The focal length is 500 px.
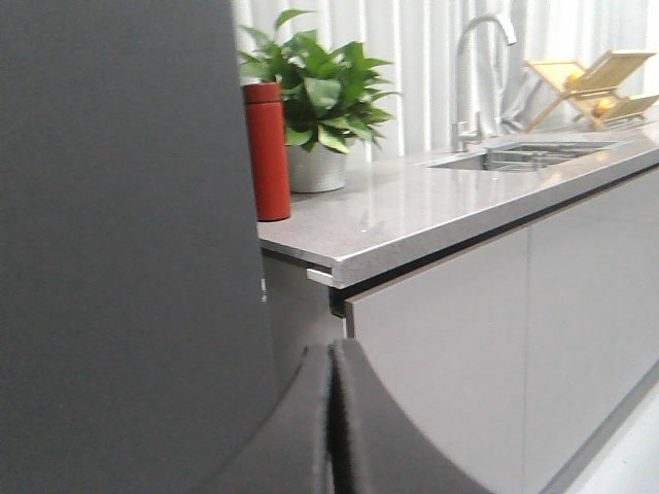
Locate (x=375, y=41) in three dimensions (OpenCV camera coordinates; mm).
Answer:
(122, -567, 1475)

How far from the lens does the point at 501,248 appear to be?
92.9 centimetres

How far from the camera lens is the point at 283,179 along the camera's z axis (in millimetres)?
888

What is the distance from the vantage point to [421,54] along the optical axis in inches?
63.74

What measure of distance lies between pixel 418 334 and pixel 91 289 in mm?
503

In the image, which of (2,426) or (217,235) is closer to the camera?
(2,426)

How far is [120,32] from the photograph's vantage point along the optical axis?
438mm

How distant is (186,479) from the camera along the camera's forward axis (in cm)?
54.9

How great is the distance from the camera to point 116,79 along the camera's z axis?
441 mm

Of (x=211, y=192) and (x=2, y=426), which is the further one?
(x=211, y=192)

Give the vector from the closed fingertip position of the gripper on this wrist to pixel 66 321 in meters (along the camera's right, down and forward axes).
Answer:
(-0.231, 0.042, 0.321)

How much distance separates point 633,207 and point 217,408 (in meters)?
1.271

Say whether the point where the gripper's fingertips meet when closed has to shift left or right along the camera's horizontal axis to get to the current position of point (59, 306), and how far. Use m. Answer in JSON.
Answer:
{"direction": "left", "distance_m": 0.234}

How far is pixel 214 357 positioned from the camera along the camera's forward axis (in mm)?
555

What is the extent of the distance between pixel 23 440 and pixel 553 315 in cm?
103.0

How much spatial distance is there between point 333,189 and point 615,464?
1.161 meters

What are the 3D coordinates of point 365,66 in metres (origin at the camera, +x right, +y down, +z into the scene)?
(0.068, -0.370, 1.099)

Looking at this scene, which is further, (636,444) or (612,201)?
(636,444)

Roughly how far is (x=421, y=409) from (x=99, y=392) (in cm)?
53.2

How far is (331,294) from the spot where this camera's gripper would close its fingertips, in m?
0.579

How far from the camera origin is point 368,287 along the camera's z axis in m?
0.723

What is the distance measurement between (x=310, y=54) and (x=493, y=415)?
2.725ft

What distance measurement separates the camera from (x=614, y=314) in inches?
55.35

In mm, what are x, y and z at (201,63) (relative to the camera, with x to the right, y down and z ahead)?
(-129, -168, 493)

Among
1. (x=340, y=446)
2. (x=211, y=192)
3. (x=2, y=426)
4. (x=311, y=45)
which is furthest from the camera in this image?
(x=311, y=45)

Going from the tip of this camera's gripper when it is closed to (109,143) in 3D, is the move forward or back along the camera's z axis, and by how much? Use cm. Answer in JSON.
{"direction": "forward", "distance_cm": 32.6}

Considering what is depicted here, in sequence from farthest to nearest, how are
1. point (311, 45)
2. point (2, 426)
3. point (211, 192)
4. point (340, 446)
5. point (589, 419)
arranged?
point (589, 419) → point (311, 45) → point (211, 192) → point (2, 426) → point (340, 446)
